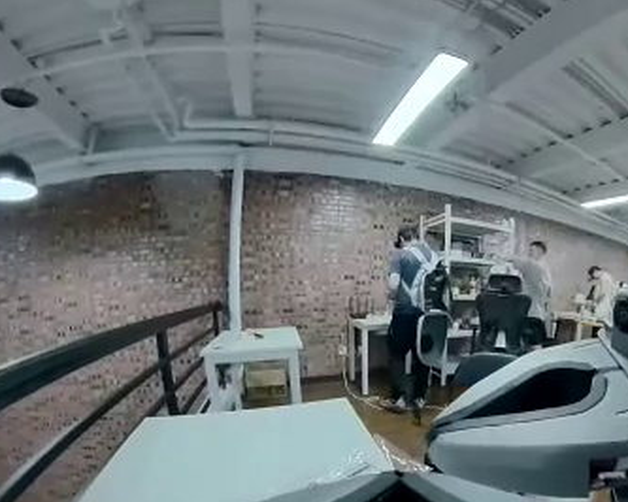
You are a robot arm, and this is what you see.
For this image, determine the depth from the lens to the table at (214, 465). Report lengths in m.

0.48 m

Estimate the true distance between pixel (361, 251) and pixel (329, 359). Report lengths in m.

1.27 m

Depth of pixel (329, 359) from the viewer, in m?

3.04 m

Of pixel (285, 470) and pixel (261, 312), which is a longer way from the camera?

pixel (261, 312)

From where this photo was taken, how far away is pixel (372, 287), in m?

3.19 m

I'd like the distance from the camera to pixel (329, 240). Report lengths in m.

3.21 m

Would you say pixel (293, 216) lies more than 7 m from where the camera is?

no

